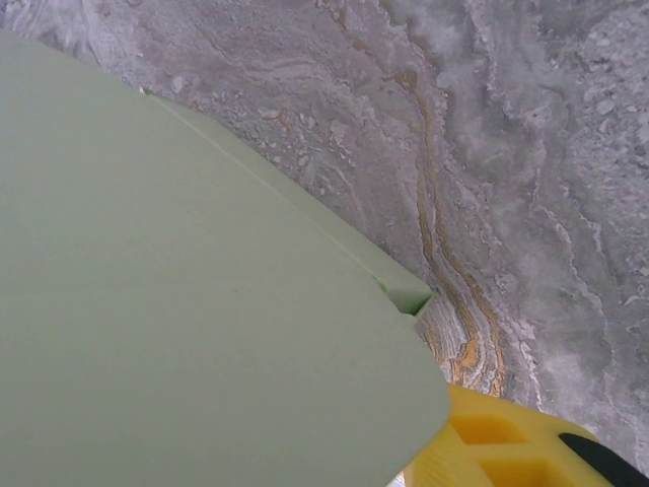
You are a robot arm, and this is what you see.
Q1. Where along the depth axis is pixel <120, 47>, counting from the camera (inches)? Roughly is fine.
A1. ~11 in

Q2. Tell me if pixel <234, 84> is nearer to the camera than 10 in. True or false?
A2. True

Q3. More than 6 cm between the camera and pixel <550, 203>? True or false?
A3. True

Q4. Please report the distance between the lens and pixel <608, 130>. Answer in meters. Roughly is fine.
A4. ~0.11 m

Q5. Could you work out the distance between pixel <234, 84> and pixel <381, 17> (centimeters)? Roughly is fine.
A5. ~9 cm

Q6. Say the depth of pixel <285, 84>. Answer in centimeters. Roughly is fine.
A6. ~19 cm

